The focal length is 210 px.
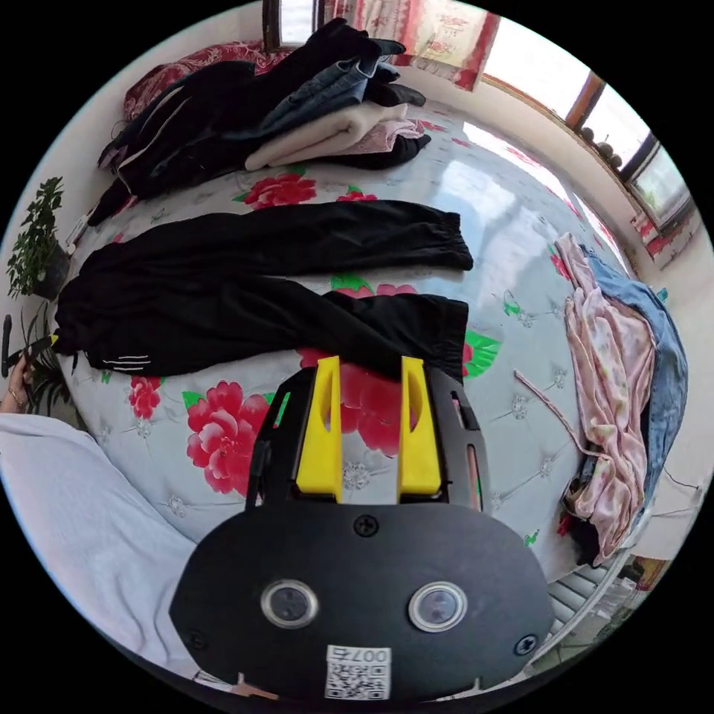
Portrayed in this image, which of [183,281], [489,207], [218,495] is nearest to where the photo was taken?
[218,495]

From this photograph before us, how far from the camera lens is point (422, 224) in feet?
0.906

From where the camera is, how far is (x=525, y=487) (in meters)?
0.211

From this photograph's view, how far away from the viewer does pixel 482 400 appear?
0.233 m

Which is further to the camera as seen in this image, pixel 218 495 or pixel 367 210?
pixel 367 210

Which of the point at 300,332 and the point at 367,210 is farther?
the point at 367,210

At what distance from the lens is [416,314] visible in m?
0.239

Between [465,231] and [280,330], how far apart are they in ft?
1.165

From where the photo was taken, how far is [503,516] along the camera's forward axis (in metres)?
0.201

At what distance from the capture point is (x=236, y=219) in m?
0.251

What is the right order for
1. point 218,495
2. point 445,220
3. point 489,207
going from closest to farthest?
1. point 218,495
2. point 445,220
3. point 489,207

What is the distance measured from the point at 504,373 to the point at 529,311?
0.139 meters

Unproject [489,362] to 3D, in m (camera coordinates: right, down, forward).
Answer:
(0.174, -0.002, 0.246)

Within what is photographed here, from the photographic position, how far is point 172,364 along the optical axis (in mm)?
212

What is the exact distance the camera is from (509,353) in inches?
9.91

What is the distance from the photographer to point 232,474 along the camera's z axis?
0.194 metres

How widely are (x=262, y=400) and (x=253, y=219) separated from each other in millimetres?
276

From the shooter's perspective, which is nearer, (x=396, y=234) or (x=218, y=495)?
(x=218, y=495)

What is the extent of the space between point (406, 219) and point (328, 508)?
36.5 centimetres

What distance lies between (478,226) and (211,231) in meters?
0.473

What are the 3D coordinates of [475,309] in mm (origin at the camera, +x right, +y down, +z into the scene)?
(167, -77, 264)

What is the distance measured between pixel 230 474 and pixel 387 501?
18.1 centimetres

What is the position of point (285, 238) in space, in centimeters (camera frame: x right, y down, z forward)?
(-10.5, -17.9, 25.6)
